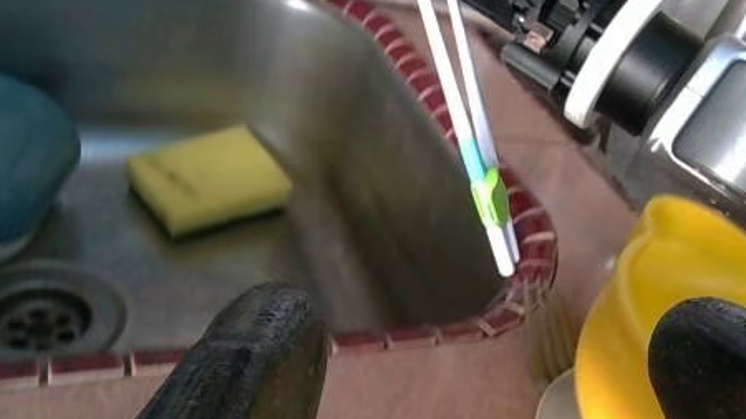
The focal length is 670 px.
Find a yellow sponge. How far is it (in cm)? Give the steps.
Pixel: (209, 179)
Endpoints: (142, 199), (274, 161)
Span in the image = √((274 - 142)² + (199 - 161)²) = 137 px
Real span ≈ 9.3 cm
Distance from the camera = focal length × real span / span in the image = 670 × 9.3 / 137 = 45.5 cm
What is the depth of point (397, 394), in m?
0.20
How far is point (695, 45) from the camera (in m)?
0.27
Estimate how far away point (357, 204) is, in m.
0.46
